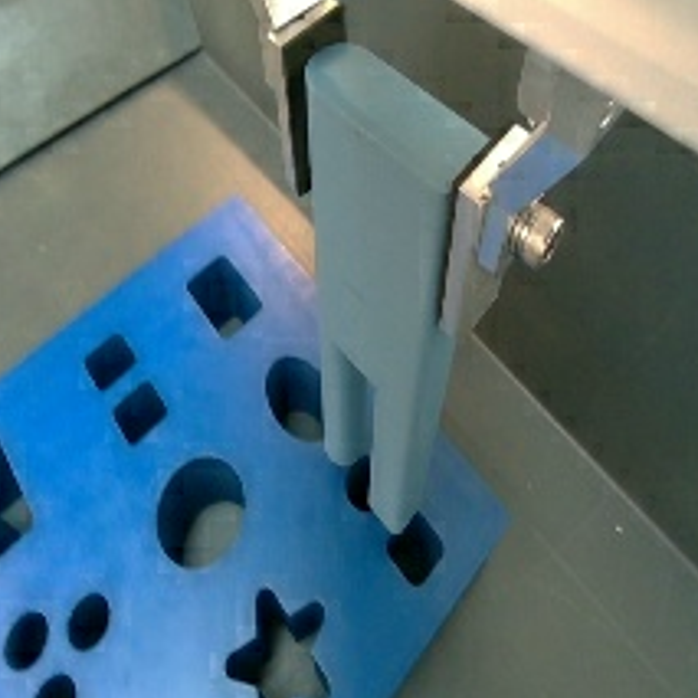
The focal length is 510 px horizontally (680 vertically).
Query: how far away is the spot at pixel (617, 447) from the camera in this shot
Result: 0.306 meters
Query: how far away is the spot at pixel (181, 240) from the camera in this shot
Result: 0.326 meters
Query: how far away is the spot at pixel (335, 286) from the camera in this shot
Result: 0.162 meters
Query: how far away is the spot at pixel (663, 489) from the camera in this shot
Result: 0.293 meters
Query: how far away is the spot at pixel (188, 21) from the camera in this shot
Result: 0.483 meters
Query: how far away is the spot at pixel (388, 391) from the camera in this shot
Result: 0.166 meters
